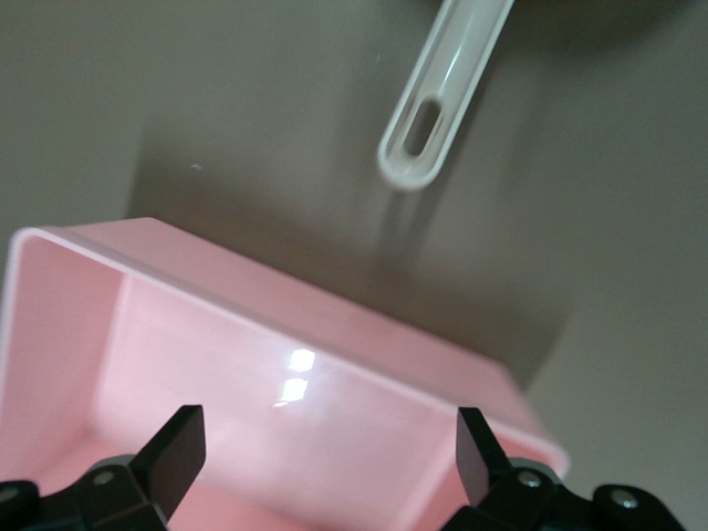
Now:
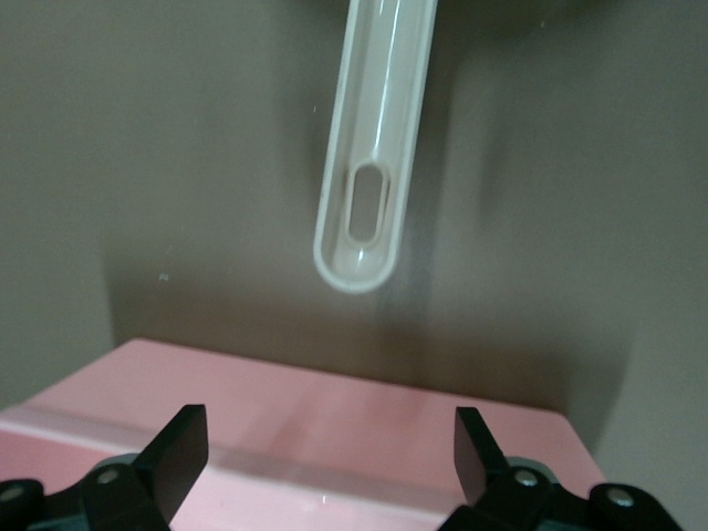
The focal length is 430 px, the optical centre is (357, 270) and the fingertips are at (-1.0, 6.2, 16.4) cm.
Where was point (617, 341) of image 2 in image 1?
[559, 310]
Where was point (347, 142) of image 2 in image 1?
[421, 78]
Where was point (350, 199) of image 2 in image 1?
[411, 120]
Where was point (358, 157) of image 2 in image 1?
[426, 92]
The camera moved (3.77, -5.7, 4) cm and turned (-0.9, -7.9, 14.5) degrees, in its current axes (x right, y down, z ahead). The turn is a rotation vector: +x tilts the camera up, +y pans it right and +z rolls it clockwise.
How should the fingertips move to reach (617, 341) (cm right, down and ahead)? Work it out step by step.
In image 1: (559, 310)
Lens distortion: small
Without the rotation = (559, 310) rotated by (0.9, 7.9, -14.5) degrees = (639, 242)
Parallax in y = 242 - 341 = -99 px
Pixels from centre = 242 - 270 = -28 px
Depth = (focal length * move down - pixels from centre * move ahead) / parallax = (430 * (-5.7) - (-28) * 4) / (-99) = (-2451 - (-112)) / (-99) = -2339 / (-99) = 23.6 cm
Right of the camera = (x - centre x) * depth / focal length = (617 - 357) * 23.6 / 430 = 14.3 cm
Down from the camera = (y - centre y) * depth / focal length = (341 - 270) * 23.6 / 430 = 3.9 cm
From the fingertips = (right, down, depth) - fingertips = (14.3, 3.9, 23.6) - (-1.0, 6.2, 16.4) = (15.3, -2.3, 7.2) cm
Between the fingers? no
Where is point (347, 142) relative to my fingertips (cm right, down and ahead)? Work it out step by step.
In image 1: (421, 78)
Lens distortion: small
Without the rotation = (421, 78) rotated by (0.9, 7.9, -14.5) degrees = (430, 48)
Parallax in y = 48 - 142 = -94 px
Pixels from centre = 48 - 270 = -222 px
Depth = (focal length * move down - pixels from centre * move ahead) / parallax = (430 * (-5.7) - (-222) * 4) / (-94) = (-2451 - (-888)) / (-94) = -1563 / (-94) = 16.6 cm
Right of the camera = (x - centre x) * depth / focal length = (347 - 357) * 16.6 / 430 = -0.4 cm
Down from the camera = (y - centre y) * depth / focal length = (142 - 270) * 16.6 / 430 = -4.9 cm
From the fingertips = (right, down, depth) - fingertips = (-0.4, -4.9, 16.6) - (-1.0, 6.2, 16.4) = (0.6, -11.1, 0.2) cm
Between the fingers? no
